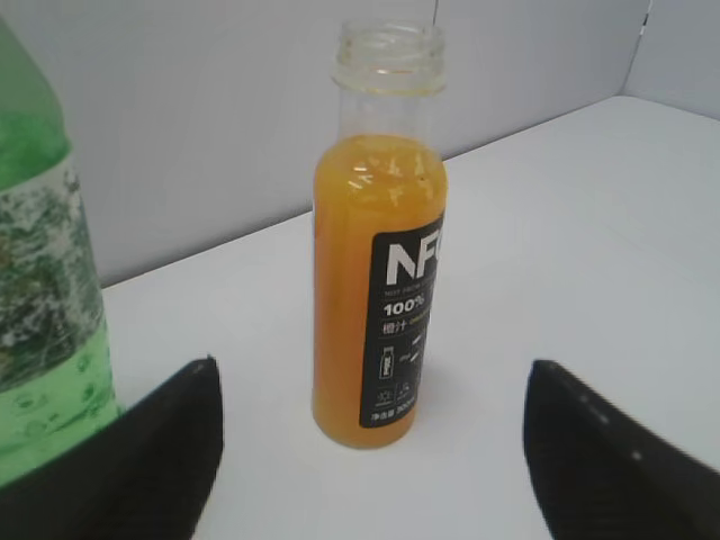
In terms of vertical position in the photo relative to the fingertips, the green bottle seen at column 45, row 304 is further up.
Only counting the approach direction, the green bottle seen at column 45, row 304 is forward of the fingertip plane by 1.4 inches.
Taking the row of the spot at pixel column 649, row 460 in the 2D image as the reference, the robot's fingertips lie above it.
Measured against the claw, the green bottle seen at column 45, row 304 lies left.
